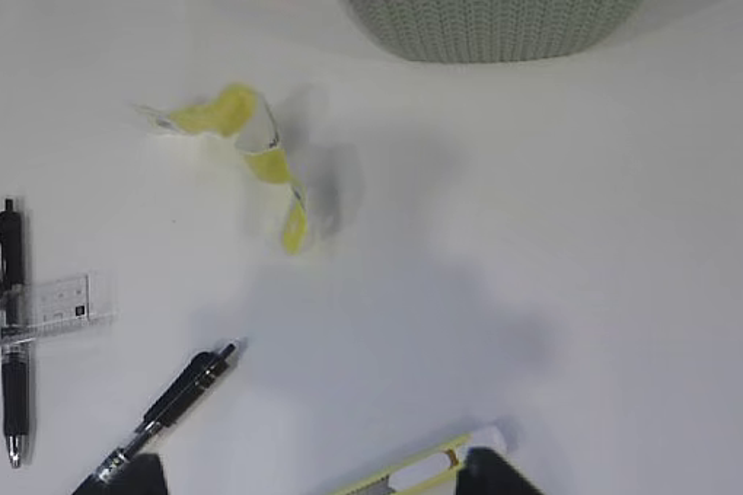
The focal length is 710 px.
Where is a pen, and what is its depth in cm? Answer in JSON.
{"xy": [8, 251], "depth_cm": 39.1}
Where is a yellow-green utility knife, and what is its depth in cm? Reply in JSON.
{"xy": [429, 469], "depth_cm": 30.9}
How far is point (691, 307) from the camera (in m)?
0.309
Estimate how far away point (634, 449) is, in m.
0.303
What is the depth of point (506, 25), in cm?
31.3
